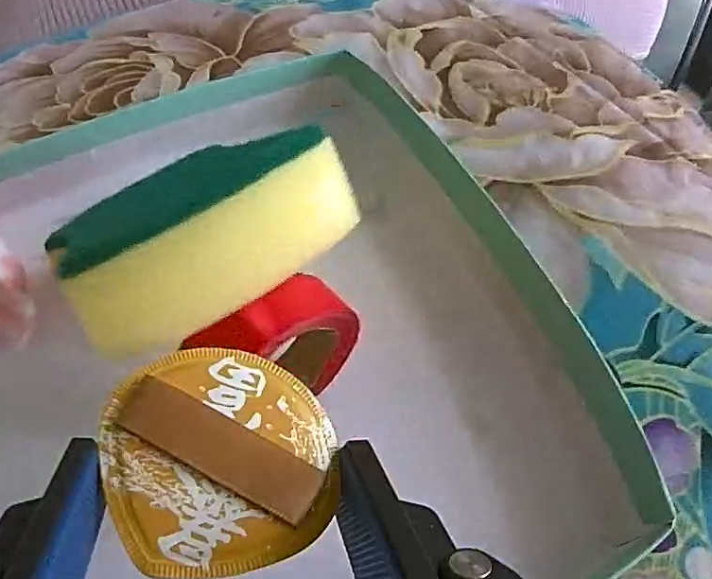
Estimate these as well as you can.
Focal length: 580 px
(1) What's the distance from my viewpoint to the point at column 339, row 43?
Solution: 31.4 cm
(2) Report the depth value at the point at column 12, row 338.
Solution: 18.0 cm
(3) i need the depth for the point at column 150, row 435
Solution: 10.8 cm
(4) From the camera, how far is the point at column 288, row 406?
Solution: 12.1 cm
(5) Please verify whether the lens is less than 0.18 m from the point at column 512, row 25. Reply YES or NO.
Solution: NO
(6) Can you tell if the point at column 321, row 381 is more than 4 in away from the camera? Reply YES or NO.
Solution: YES
